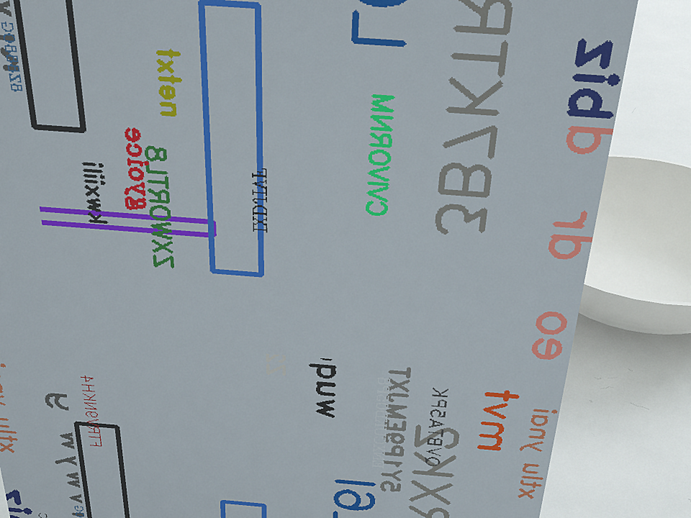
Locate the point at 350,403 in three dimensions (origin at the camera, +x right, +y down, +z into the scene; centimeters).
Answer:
(0.2, 4.7, 32.9)

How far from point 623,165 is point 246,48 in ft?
1.459

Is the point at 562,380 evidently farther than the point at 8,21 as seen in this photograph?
Yes

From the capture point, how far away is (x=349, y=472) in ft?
1.132

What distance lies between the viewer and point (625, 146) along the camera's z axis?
787 millimetres

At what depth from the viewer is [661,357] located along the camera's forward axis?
1.840ft

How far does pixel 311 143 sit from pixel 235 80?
0.027 m

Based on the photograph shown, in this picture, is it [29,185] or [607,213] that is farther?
[607,213]

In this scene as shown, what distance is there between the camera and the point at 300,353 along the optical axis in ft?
1.049

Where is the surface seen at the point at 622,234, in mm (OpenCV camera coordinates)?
(179, -16, 655)

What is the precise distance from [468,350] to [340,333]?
0.040 meters

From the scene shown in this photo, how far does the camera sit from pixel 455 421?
0.329 metres

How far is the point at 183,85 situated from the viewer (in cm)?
27.5

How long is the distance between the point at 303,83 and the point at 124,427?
0.463 ft

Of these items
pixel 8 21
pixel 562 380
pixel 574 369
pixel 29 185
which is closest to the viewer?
pixel 8 21

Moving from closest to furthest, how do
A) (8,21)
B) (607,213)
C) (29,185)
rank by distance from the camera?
1. (8,21)
2. (29,185)
3. (607,213)

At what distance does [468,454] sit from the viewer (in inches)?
13.22

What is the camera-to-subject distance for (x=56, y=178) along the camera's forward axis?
29.4 centimetres

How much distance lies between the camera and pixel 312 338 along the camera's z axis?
1.037 feet

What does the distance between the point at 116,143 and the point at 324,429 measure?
4.61 inches

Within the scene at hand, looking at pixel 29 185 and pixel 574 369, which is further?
pixel 574 369

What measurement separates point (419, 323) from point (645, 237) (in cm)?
38.5

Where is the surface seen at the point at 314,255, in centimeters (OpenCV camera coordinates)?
(-0.9, -0.1, 30.0)
